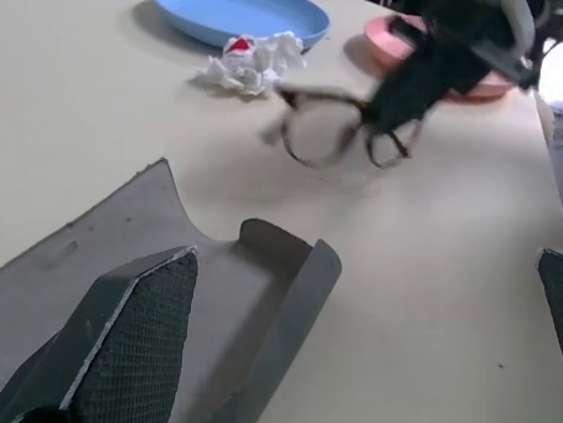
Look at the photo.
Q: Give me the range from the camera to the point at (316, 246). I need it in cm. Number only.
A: 23.7
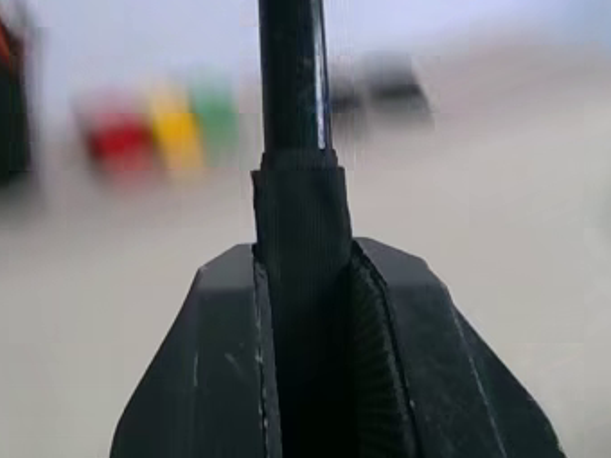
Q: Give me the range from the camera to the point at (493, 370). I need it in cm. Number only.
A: 7.2
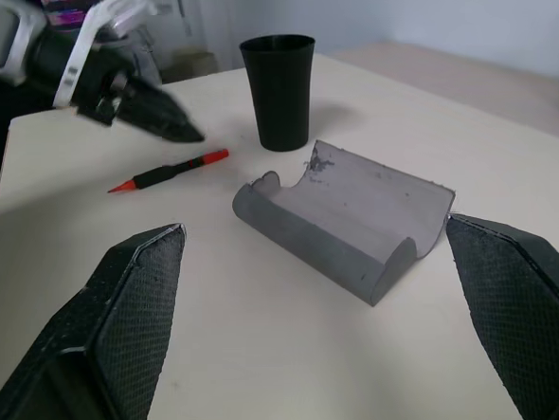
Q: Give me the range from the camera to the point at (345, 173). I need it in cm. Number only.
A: 35.0
